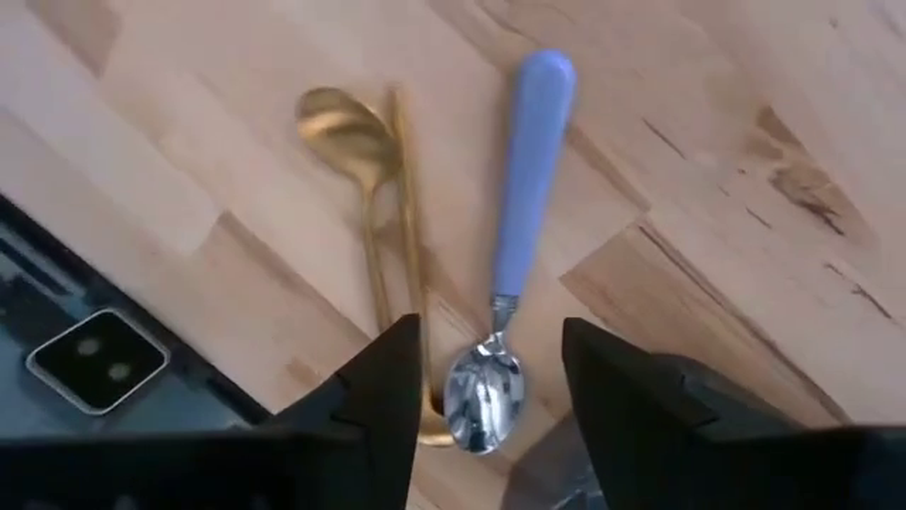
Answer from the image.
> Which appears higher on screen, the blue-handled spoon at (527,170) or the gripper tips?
the blue-handled spoon at (527,170)
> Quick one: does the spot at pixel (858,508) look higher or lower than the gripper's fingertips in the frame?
lower
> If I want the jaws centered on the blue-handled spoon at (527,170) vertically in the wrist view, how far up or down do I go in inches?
up 1.1 in
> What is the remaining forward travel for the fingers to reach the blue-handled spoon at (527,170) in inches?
2.5 in
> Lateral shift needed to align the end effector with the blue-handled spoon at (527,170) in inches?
right 0.5 in
